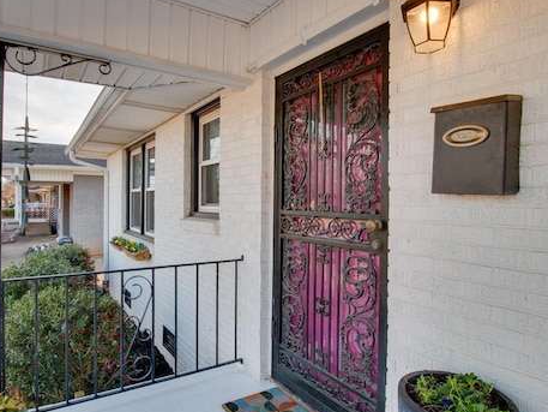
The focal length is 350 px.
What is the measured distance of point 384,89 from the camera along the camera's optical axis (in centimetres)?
190

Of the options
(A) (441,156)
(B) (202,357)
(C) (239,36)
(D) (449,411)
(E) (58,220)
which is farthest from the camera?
(E) (58,220)

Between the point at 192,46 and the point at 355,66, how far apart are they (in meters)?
1.18

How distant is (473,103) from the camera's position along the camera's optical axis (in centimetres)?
140

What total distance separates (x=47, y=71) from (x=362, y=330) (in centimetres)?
267

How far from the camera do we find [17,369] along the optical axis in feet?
9.86

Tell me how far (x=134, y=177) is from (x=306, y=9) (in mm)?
5045

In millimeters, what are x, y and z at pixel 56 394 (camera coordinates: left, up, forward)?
(1848, -1601, 2869)

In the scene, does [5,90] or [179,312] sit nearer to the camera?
[5,90]

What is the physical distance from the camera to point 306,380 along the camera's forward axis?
2.40 m

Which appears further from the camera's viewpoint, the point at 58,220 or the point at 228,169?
the point at 58,220

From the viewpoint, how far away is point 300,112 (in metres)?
2.50

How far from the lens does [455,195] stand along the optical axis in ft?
4.93

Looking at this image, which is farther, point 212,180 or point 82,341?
point 212,180

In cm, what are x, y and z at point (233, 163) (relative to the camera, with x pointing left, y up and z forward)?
(36, 36, 301)

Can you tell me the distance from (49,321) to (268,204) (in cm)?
236

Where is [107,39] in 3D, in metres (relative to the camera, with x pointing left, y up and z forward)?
(1.06, 1.06, 2.16)

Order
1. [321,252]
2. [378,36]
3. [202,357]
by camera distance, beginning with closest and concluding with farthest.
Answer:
[378,36], [321,252], [202,357]

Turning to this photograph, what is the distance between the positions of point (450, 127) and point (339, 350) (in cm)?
142

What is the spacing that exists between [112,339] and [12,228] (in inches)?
723

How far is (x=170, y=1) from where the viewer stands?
238 cm

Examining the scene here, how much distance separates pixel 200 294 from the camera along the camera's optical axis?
363 centimetres

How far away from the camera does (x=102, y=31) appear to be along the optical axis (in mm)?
2146
